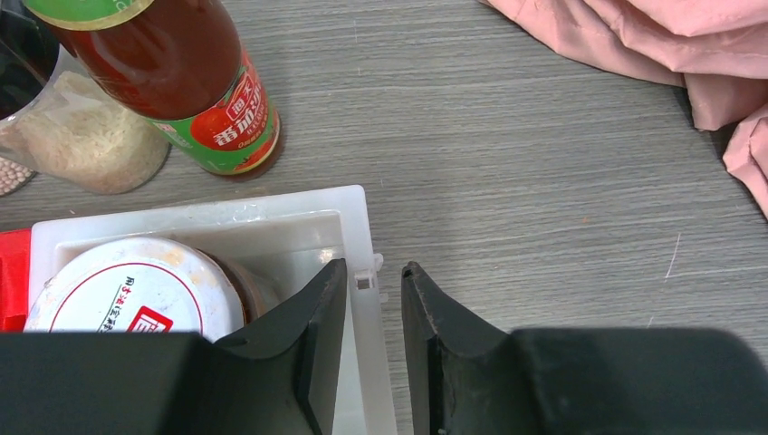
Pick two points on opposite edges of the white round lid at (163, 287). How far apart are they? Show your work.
Actual size ~ 5.4 cm
Edges: (47, 282), (236, 291)
Size in the image = sqrt((236 - 47)**2 + (291 - 282)**2) = 189 px
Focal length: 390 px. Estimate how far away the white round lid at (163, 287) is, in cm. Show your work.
Depth = focal length * actual size / size in the image = 390 * 5.4 / 189 = 11.1 cm
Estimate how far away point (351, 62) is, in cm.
24.2
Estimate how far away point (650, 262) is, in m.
0.22
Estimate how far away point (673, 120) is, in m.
0.24
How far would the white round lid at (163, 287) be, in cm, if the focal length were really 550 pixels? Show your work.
Depth = focal length * actual size / size in the image = 550 * 5.4 / 189 = 15.7 cm
